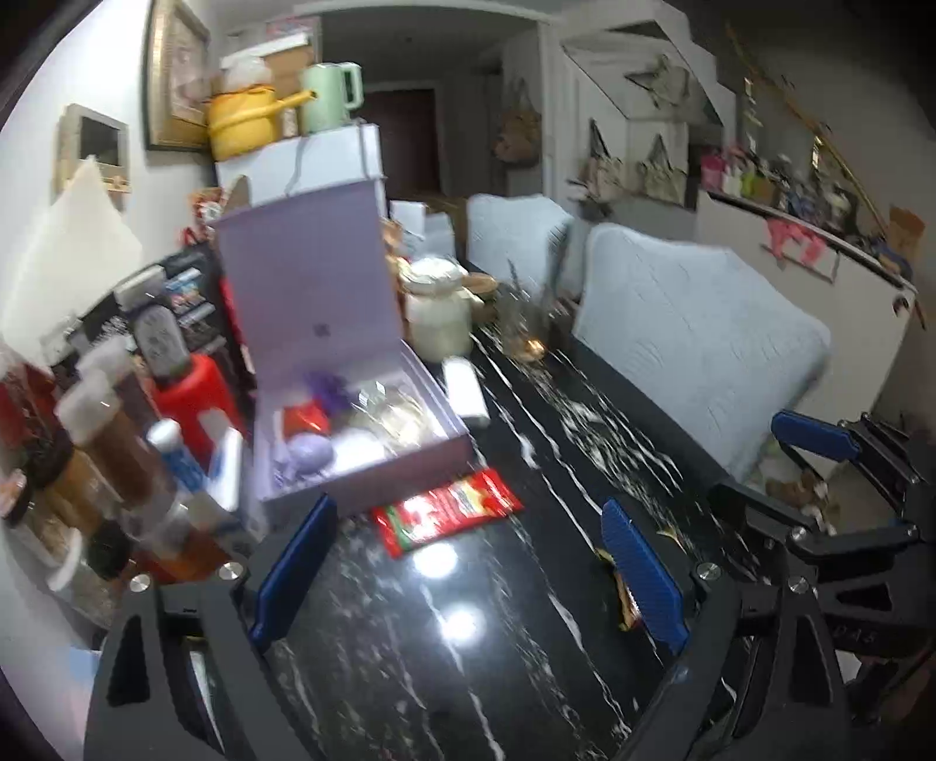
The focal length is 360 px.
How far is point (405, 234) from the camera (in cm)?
93.6
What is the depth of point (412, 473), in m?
0.35
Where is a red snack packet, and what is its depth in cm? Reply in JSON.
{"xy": [479, 497], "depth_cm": 34.5}
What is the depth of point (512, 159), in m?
1.97
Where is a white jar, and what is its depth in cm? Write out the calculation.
Pixel: (437, 300)
Edges: (430, 256), (445, 358)
Size in the image = sqrt((445 - 430)^2 + (358 - 256)^2) = 103 px
True size: about 15.0 cm
Depth = focal length * true size / size in the image = 360 * 15.0 / 103 = 52.4 cm
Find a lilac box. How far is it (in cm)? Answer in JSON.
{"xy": [303, 260], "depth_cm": 40.6}
